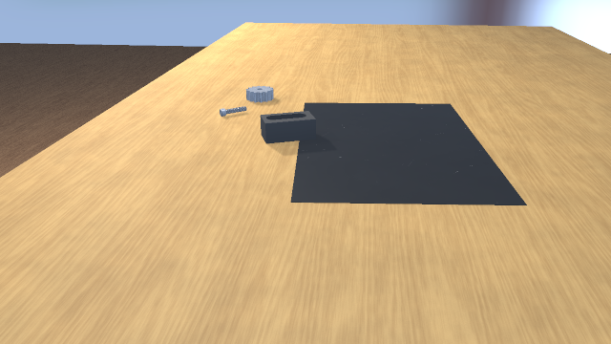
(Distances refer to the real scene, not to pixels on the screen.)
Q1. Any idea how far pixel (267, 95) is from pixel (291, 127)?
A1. 212 millimeters

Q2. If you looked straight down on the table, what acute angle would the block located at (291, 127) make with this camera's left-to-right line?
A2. 15°

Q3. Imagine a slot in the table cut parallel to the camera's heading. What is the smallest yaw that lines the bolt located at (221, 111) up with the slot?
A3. 59°

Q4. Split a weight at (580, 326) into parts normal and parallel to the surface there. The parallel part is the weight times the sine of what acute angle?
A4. 0°

